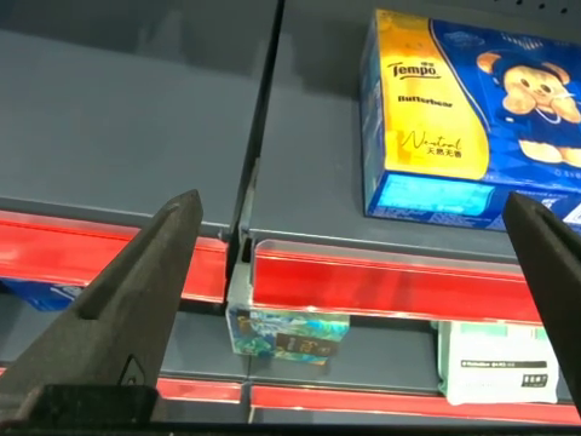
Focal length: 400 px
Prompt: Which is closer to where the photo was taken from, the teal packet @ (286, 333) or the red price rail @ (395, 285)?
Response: The red price rail

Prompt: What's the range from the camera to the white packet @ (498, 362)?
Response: 57.0 cm

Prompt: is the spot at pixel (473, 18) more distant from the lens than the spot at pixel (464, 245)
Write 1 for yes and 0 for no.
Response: 1

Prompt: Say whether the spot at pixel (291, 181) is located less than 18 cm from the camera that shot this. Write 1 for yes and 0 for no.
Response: 0

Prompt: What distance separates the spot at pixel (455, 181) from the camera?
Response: 20.4 cm

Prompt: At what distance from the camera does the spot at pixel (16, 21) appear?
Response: 29.7 cm

